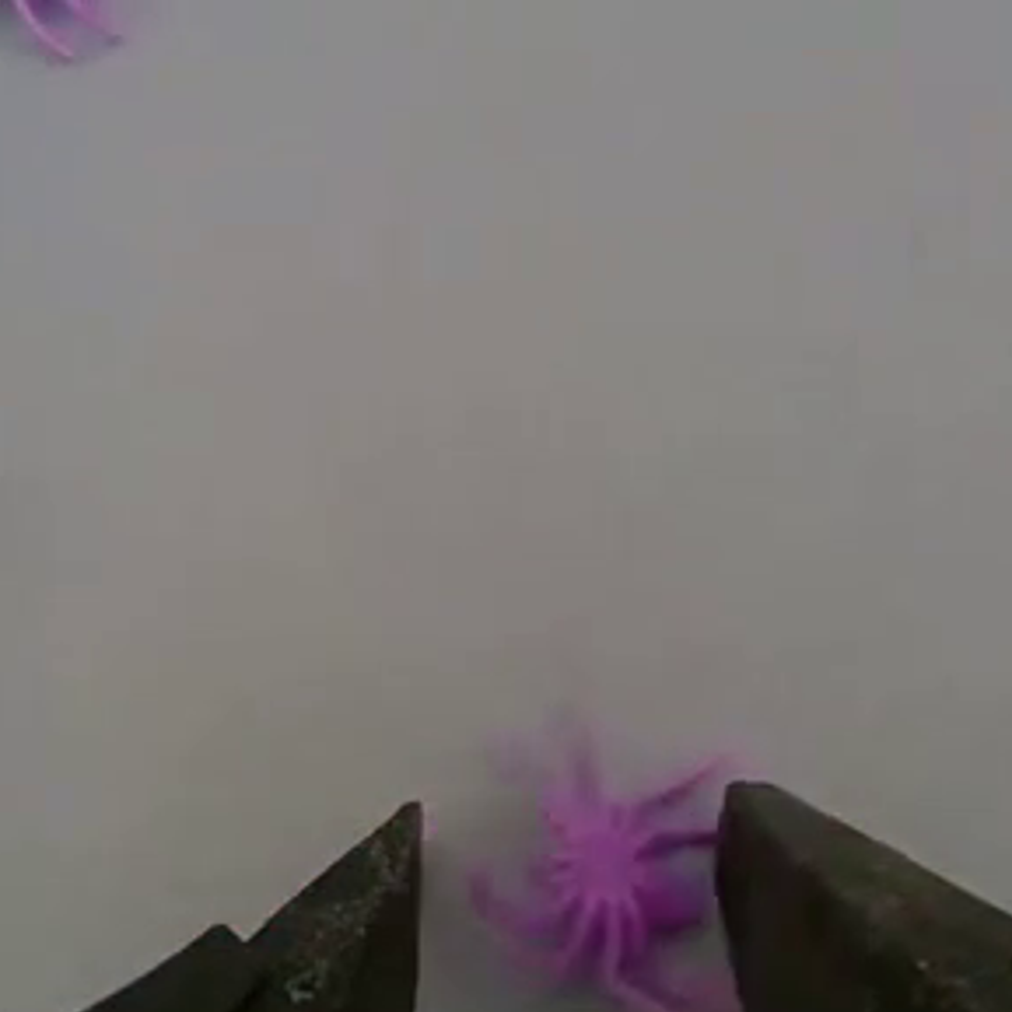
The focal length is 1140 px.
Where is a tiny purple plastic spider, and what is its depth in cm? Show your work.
Position in the image: (614, 905)
Edges: (587, 981), (692, 771)
Apparent size = √((692 − 587)² + (981 − 771)²) = 235 px
Physical size ≈ 2.3 cm
Depth = focal length × physical size ÷ apparent size = 1140 × 2.3 ÷ 235 = 11.2 cm
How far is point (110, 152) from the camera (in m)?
0.140
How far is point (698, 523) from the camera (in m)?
0.123
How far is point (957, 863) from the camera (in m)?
0.109
